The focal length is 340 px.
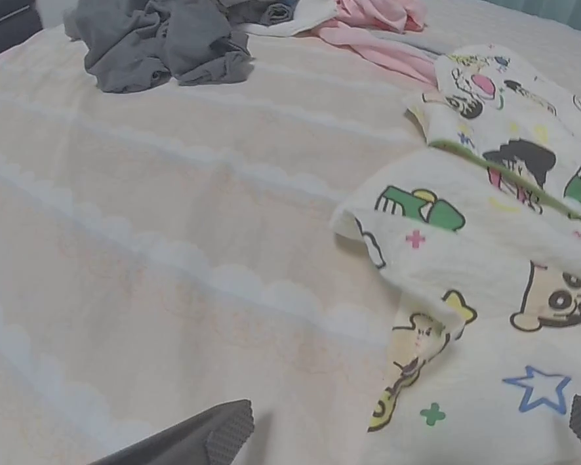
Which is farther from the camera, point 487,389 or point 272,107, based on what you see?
point 272,107

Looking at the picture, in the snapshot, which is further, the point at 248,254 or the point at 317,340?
the point at 248,254

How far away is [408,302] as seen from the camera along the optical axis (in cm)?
13.4

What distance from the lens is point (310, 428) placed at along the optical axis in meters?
0.109

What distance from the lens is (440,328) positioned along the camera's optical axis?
4.78 inches

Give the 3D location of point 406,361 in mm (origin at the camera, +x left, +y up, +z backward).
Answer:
(-42, -50, -119)

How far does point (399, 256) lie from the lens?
0.137m

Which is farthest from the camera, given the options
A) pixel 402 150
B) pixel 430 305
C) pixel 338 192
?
pixel 402 150

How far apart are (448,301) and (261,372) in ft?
0.260

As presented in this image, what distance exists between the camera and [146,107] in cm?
30.1

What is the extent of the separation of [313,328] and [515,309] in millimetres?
87

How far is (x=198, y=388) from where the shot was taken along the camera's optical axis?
12.5cm

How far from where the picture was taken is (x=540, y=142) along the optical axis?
213mm

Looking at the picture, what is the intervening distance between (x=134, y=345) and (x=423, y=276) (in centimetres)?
12.4

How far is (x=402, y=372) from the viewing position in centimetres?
11.7

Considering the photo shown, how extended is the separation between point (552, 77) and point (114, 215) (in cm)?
52.7

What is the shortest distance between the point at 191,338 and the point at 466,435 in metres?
0.111

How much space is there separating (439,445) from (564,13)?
165.1 centimetres

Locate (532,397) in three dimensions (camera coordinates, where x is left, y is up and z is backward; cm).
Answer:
(-8.2, -6.1, -9.2)

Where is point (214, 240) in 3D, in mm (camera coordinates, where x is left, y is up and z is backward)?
(38, -4, -178)

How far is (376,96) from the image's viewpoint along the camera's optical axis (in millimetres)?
284

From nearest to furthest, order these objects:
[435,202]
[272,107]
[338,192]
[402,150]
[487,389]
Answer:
1. [487,389]
2. [435,202]
3. [338,192]
4. [402,150]
5. [272,107]
